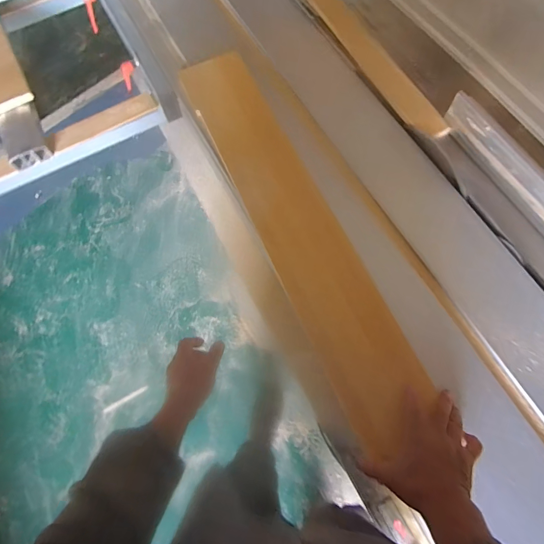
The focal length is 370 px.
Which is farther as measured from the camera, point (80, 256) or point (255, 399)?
point (80, 256)

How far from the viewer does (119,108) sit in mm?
882

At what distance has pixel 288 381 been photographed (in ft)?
4.683

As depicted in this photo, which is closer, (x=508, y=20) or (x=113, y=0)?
(x=508, y=20)

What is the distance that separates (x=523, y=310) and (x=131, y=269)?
1507 millimetres

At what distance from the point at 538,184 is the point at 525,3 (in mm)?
466

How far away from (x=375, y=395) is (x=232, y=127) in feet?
1.868

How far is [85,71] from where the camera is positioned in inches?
84.64

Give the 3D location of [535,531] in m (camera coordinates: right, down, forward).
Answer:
(0.389, 0.384, 0.542)

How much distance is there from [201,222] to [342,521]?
4.631 feet

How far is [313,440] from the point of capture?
1.359 m

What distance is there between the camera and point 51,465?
1377mm

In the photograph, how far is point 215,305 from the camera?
1586 mm

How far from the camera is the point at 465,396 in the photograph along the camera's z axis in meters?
0.603

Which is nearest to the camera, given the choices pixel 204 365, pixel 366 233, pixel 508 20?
pixel 204 365

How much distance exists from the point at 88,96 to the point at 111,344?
98.2 cm

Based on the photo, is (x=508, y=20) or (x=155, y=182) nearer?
(x=508, y=20)

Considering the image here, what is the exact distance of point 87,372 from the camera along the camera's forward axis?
1519mm

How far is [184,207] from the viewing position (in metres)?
1.733

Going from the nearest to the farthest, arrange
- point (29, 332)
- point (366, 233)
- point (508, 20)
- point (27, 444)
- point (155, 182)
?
point (366, 233)
point (508, 20)
point (27, 444)
point (29, 332)
point (155, 182)

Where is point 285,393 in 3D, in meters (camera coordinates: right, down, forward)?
(0.051, 0.467, 1.414)

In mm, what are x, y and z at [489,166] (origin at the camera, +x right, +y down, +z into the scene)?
(415, -202, 701)

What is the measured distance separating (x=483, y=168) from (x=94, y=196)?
172.7cm
